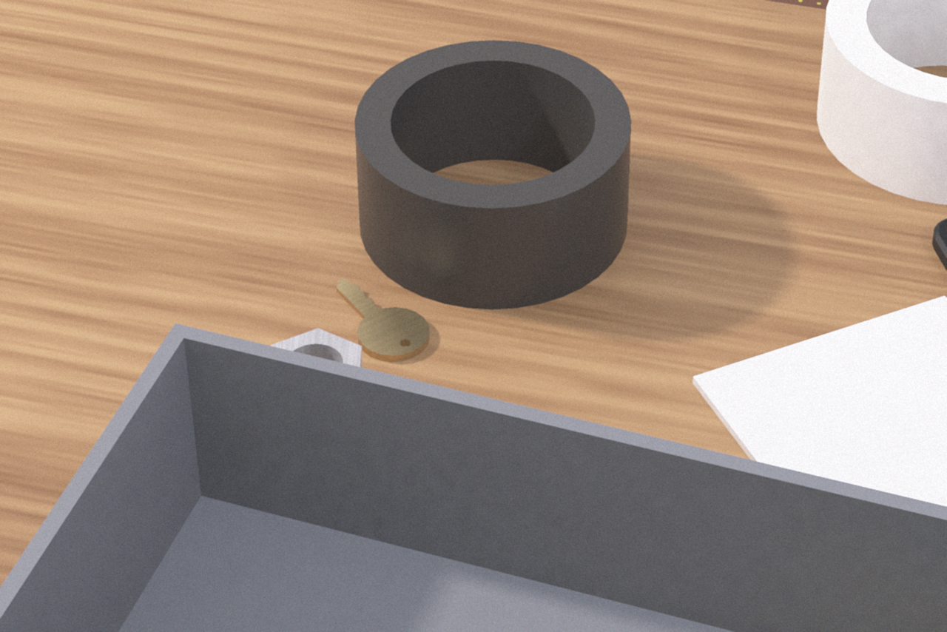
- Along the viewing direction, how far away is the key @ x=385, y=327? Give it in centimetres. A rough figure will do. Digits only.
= 96
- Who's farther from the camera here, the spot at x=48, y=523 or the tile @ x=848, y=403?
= tile @ x=848, y=403
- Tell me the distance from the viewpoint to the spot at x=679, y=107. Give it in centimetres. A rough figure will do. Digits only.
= 107
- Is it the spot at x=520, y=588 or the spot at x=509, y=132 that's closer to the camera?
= spot at x=520, y=588
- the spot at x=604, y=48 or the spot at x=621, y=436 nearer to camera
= spot at x=621, y=436
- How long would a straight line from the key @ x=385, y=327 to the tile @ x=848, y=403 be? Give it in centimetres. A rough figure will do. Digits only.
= 17
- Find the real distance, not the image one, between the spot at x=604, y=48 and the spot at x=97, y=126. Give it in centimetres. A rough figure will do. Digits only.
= 21
